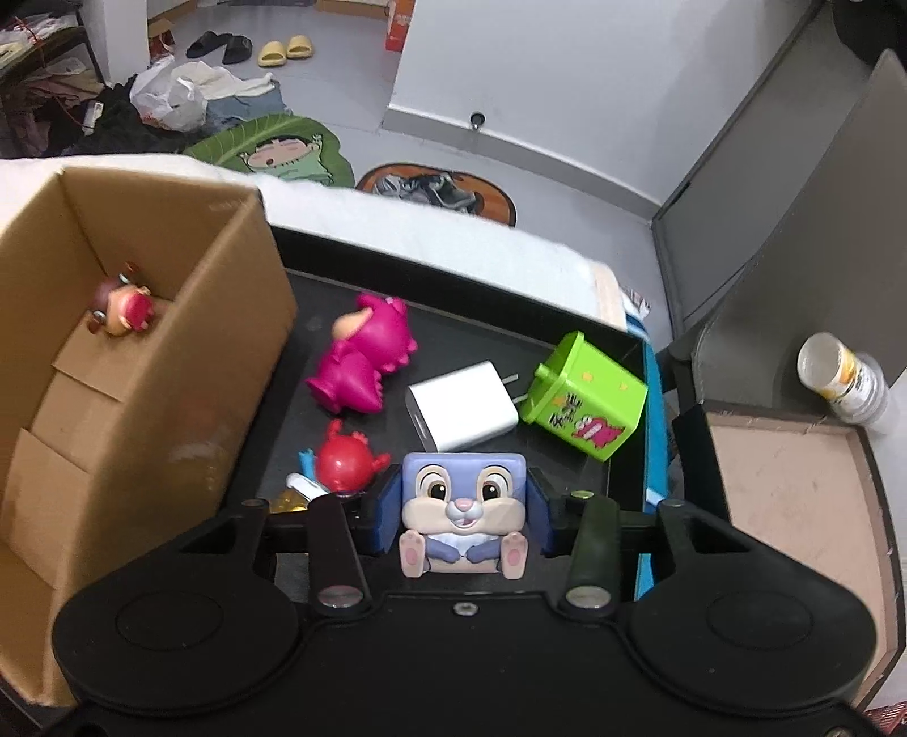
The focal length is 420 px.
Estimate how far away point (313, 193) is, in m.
0.291
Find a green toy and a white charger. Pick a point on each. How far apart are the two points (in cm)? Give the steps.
Green toy: pixel (584, 395), depth ≈ 20.0 cm
White charger: pixel (464, 407), depth ≈ 21.2 cm
Offset across the image ≈ 5.9 cm
Depth offset = 21.2 - 20.0 = 1.2 cm
Distance = sqrt(offset across the image^2 + depth offset^2) = sqrt(5.9^2 + 1.2^2) = 6.0 cm
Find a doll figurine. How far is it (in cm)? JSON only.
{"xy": [121, 308], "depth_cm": 17.6}
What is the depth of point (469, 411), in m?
0.211
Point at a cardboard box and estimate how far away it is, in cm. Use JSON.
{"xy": [121, 436], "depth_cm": 9.2}
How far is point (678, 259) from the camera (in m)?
1.116
